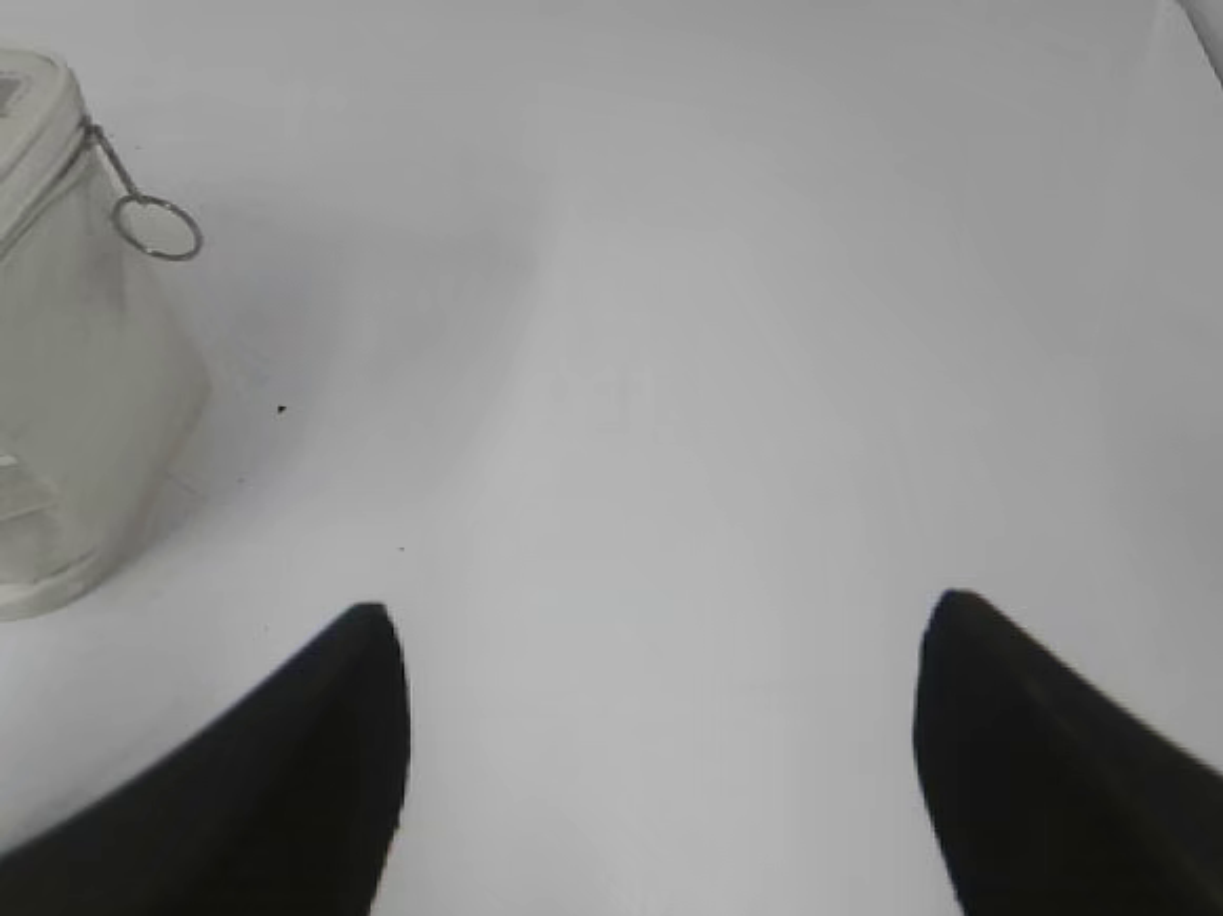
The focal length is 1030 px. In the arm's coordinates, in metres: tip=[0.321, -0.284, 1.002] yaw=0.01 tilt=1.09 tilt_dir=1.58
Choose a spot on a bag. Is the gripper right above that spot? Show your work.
Bag: pixel (74, 359)
Where the gripper would land: below the picture
Error right in the picture ≈ -0.181 m
Error up in the picture ≈ 0.177 m
Picture right, in the arm's axes = (cos(yaw), sin(yaw)) = (cos(0.01), sin(0.01)) = (1.000, 0.010)
Picture up, in the arm's axes = (-sin(yaw), cos(yaw)) = (-0.010, 1.000)
Move = error right × picture right + error up × picture up = -0.181 × (1.000, 0.010) + 0.177 × (-0.010, 1.000) = (-0.183, 0.175) m
Goal = tip + move = (0.321, -0.284) + (-0.183, 0.175) = (0.138, -0.109) m
Distance to move = √((-0.183)² + 0.175²) = 0.253 m
Lined up (within 0.02 m)? 0.253 ≥ 0.02, so no
